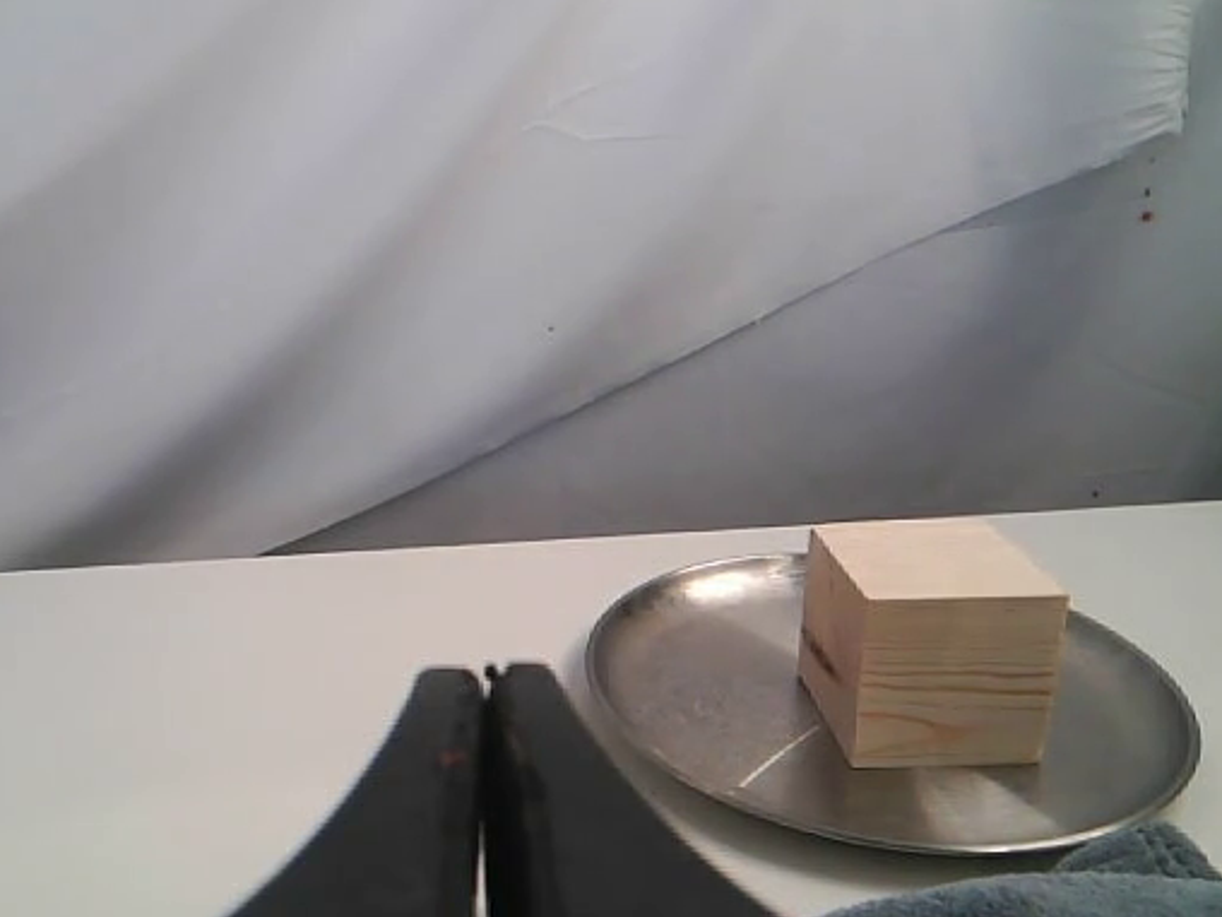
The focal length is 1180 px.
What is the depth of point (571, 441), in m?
0.745
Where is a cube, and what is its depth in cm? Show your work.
Location: (934, 643)
Edges: (802, 645), (1064, 645)
Size in pixels = 1064 − 802 = 262 px
True size ≈ 8.8 cm
Distance from the camera = focal length × true size ÷ size in pixels = 1180 × 8.8 ÷ 262 = 39.6 cm
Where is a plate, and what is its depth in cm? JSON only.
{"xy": [669, 663], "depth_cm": 46.3}
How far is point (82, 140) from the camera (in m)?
0.617
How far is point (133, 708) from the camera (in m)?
0.456
